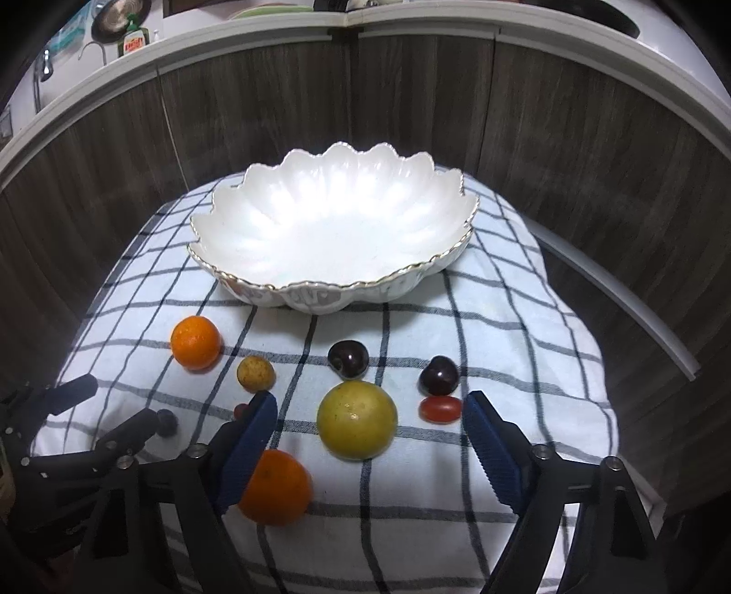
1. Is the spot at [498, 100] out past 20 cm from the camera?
yes
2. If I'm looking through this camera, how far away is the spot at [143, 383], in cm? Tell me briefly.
18.5 cm or so.
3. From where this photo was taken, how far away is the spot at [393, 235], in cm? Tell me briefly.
Estimated at 29.5 cm.
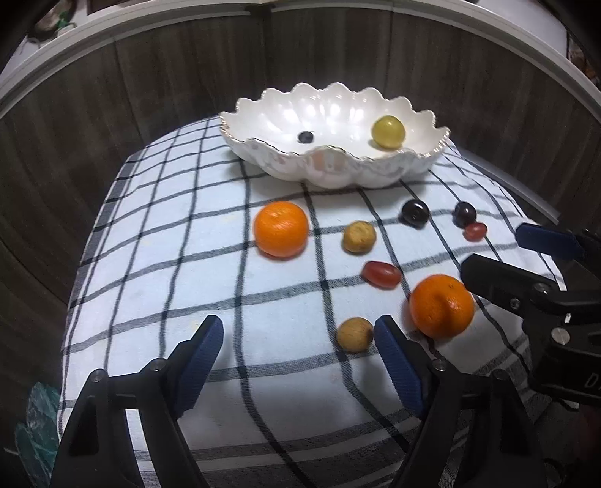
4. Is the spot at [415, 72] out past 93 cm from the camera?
no
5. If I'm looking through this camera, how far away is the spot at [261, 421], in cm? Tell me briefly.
10.6 cm or so.
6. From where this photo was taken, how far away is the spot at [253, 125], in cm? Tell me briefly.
Estimated at 29.8 cm.
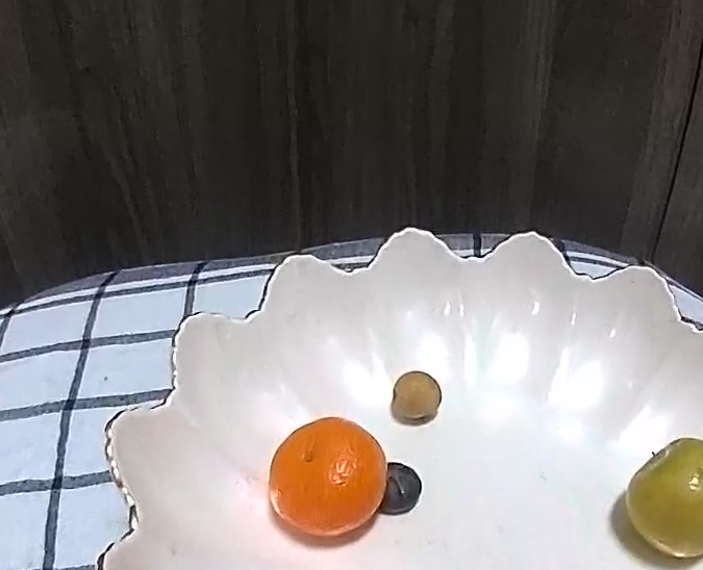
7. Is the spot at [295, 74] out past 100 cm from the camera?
no
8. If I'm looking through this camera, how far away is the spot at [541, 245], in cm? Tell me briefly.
31.8 cm or so.
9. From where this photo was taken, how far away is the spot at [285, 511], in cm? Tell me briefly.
Estimated at 22.9 cm.
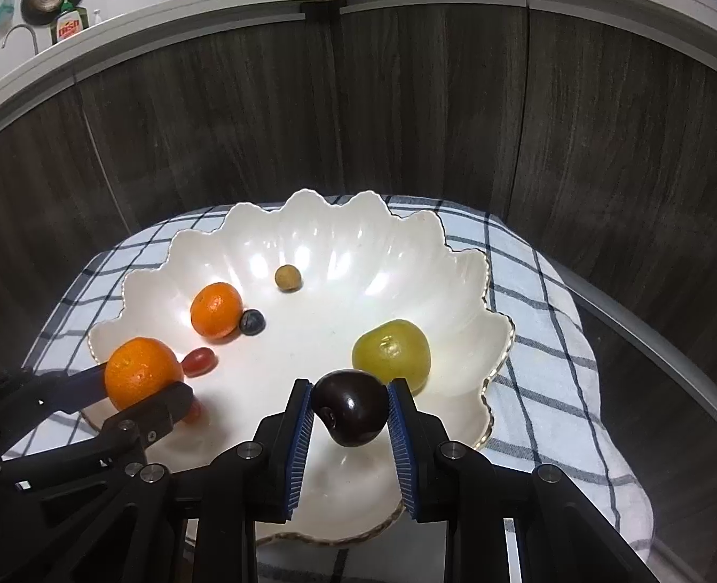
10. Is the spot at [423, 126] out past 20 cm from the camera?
yes
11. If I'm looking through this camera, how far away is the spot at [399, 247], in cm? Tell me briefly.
26.4 cm or so.
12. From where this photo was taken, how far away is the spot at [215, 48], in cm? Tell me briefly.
Estimated at 37.7 cm.
